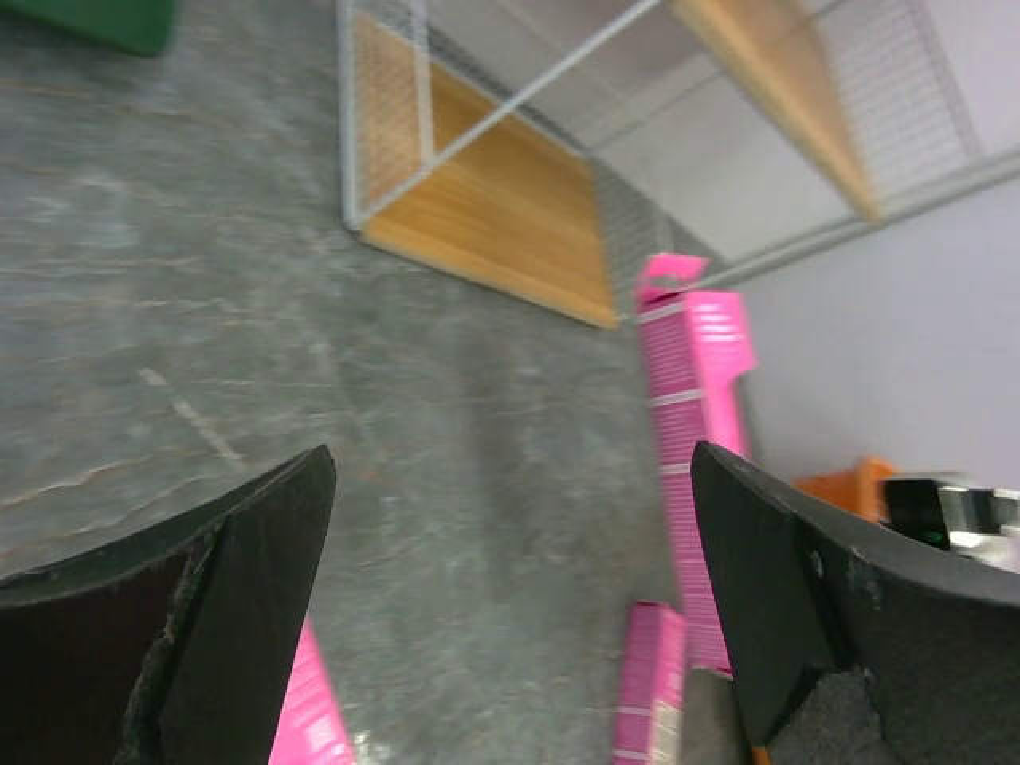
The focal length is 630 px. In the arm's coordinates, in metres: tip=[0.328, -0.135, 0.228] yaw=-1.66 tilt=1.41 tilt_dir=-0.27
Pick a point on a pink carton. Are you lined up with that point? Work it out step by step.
Pink carton: pixel (654, 660)
Where the gripper would land if it went straight down: (167, 570)
Gap right in the picture ≈ 0.358 m
Gap up in the picture ≈ -0.029 m
Picture right, in the arm's axes = (cos(yaw), sin(yaw)) = (cos(-1.66), sin(-1.66)) = (-0.089, -0.996)
Picture up, in the arm's axes = (-sin(yaw), cos(yaw)) = (0.996, -0.089)
Move = gap right × picture right + gap up × picture up = 0.358 × (-0.089, -0.996) + (-0.029) × (0.996, -0.089) = (-0.061, -0.354) m
Target = tip + move = (0.328, -0.135) + (-0.061, -0.354) = (0.267, -0.489) m
Distance to move = √((-0.061)² + (-0.354)²) = 0.359 m
Lined up (within 0.02 m)? 0.359 ≥ 0.02, so no
